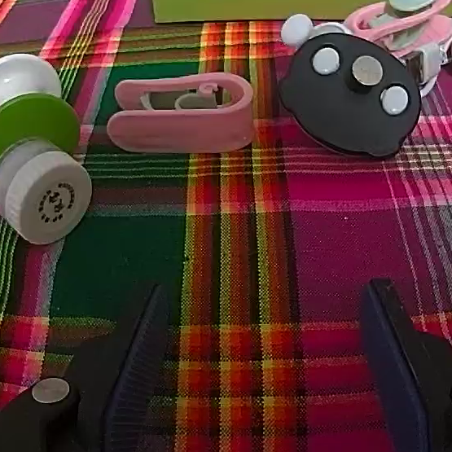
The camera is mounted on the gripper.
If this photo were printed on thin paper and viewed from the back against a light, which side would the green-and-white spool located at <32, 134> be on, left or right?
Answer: right
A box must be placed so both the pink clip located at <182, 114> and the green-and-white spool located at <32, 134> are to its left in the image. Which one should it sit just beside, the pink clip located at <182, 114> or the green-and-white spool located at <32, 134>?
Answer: the pink clip
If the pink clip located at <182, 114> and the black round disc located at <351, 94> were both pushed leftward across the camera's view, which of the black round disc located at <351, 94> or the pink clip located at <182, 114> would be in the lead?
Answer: the pink clip
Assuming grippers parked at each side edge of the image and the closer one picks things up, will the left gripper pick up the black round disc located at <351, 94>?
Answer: no
